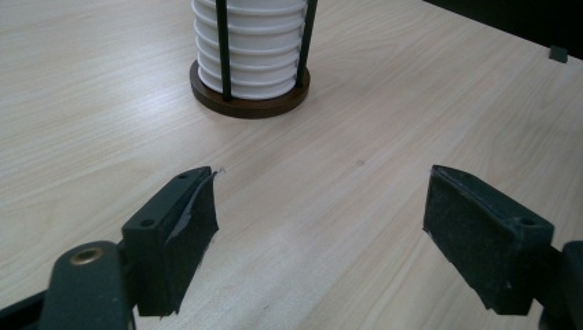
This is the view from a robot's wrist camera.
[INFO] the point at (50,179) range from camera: 0.187 m
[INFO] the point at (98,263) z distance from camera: 0.061 m
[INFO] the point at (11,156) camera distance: 0.196 m
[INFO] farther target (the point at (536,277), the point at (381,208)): the point at (381,208)
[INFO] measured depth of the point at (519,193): 0.221 m
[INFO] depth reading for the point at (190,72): 0.262 m
